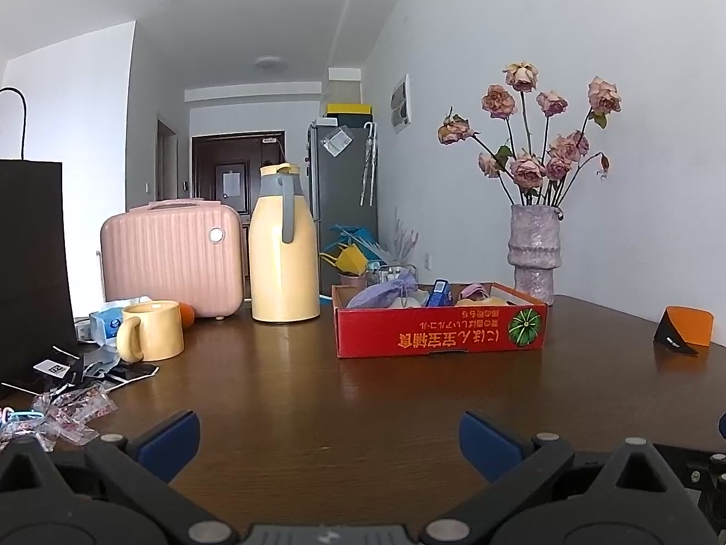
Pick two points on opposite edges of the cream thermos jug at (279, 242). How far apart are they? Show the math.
True size ≈ 13.5 cm
Edge pixels: (248, 245), (317, 240)
Size in pixels = √((317 − 248)² + (245 − 240)²) = 69 px
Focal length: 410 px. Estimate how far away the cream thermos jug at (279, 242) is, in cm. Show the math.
Distance from the camera = focal length × true size ÷ size in pixels = 410 × 13.5 ÷ 69 = 80.2 cm
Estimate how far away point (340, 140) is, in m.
3.206
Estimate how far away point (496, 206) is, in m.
1.447
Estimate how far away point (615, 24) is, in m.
0.615
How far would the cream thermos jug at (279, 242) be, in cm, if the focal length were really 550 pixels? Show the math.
Distance from the camera = focal length × true size ÷ size in pixels = 550 × 13.5 ÷ 69 = 107.6 cm
